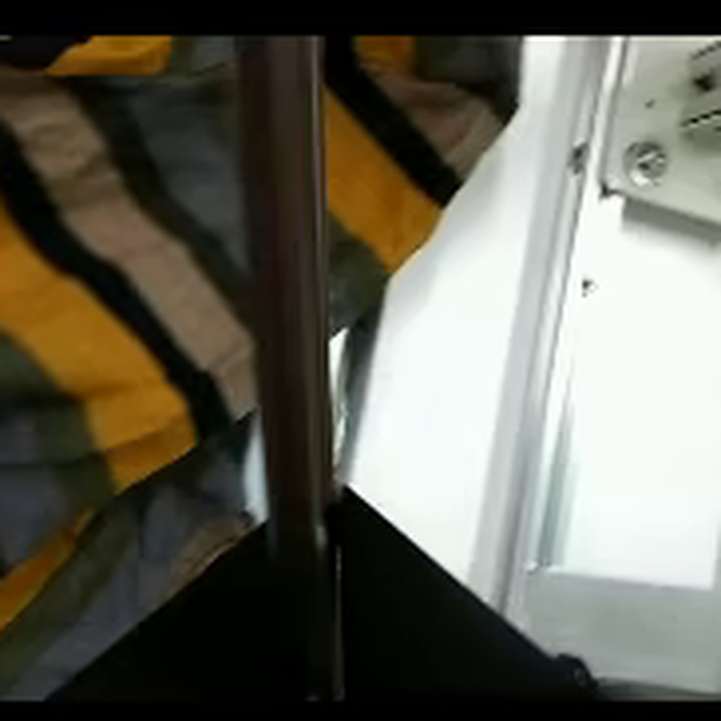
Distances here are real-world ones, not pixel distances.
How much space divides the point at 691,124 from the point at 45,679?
1.063 ft

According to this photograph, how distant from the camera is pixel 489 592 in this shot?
388mm

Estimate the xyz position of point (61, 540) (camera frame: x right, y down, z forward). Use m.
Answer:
(-0.099, 0.060, 0.308)

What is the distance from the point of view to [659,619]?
40.9 cm

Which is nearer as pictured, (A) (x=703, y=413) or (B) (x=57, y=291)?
(B) (x=57, y=291)

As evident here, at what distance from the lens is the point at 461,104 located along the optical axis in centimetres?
35.3

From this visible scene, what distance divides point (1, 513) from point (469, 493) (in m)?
0.186

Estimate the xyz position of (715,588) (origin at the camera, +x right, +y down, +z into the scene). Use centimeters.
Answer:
(15.4, 9.9, 42.2)

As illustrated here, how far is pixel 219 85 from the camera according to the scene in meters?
0.320

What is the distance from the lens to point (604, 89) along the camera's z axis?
40.3cm

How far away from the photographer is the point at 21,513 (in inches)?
11.21

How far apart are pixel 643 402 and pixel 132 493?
0.723 feet

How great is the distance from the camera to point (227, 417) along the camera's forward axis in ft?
1.026

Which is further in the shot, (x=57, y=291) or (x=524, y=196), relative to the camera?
(x=524, y=196)

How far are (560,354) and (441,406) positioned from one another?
0.174 feet

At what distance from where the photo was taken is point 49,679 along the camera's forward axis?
0.308m

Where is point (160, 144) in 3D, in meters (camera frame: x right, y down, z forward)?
(-0.066, -0.072, 0.313)

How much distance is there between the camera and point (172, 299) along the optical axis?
0.310 meters

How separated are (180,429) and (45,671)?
0.094 meters

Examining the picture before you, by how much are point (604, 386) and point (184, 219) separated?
19.1 centimetres

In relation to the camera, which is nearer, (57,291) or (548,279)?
(57,291)
